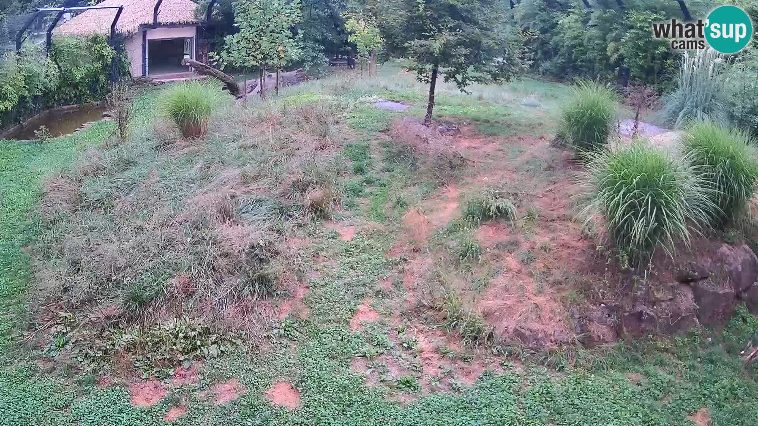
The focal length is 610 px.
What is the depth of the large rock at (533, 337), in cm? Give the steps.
Edge pixels: (512, 332), (550, 342)
Actual size ≈ 29.1 cm
Size in pixels = √((550 − 512)² + (342 − 332)²) = 39 px
Distance from the camera = focal length × actual size ÷ size in pixels = 610 × 29.1 ÷ 39 = 455.2 cm
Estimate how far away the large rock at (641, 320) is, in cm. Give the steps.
Edge pixels: (620, 320), (657, 320)
Actual size ≈ 29.9 cm
Size in pixels = 657 − 620 = 37 px
Distance from the camera = focal length × actual size ÷ size in pixels = 610 × 29.9 ÷ 37 = 492.9 cm
